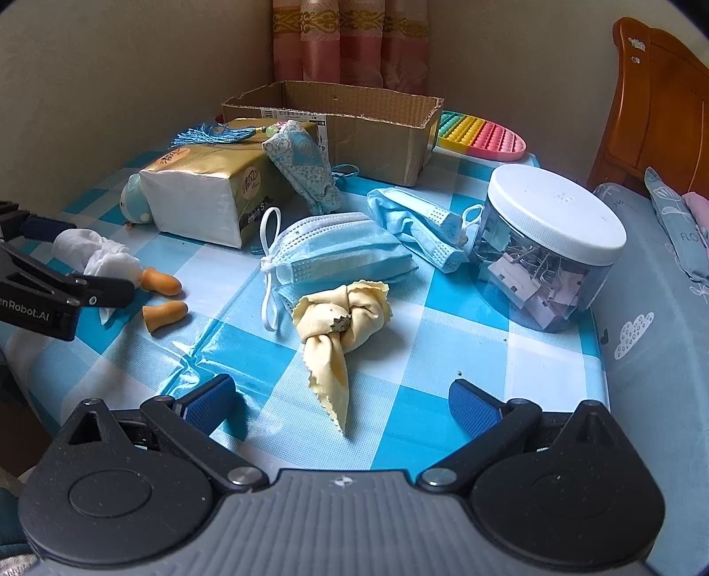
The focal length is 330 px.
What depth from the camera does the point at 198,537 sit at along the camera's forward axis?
0.125 ft

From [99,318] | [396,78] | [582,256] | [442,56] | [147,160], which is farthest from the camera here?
[442,56]

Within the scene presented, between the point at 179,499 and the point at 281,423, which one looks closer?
the point at 179,499

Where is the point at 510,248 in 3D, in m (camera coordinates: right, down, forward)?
(0.100, -0.033, 0.177)

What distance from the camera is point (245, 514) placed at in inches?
1.79

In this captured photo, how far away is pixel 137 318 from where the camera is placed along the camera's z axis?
182 mm

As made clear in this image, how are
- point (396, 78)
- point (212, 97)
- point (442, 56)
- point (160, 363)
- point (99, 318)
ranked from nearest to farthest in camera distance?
point (160, 363), point (99, 318), point (212, 97), point (396, 78), point (442, 56)

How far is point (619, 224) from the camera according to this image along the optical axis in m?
0.152

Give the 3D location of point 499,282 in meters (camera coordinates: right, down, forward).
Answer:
(0.097, -0.013, 0.188)

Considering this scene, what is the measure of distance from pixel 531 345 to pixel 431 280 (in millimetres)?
78

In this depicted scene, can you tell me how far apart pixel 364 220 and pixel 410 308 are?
2.58 inches

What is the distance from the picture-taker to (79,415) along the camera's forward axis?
0.066 metres

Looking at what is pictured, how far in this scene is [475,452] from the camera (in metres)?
0.064

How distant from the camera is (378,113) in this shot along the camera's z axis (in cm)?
37.2

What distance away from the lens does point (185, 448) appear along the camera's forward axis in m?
0.063

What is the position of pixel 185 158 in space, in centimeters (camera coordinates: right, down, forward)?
(-11.7, -10.9, 20.9)

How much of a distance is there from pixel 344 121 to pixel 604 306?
74.0cm

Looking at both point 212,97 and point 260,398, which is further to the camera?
point 212,97

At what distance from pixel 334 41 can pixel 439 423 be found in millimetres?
637

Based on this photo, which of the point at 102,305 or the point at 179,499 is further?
the point at 102,305

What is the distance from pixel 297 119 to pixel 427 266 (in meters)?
0.198

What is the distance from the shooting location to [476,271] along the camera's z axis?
0.684ft

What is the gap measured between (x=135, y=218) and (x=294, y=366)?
0.666 ft
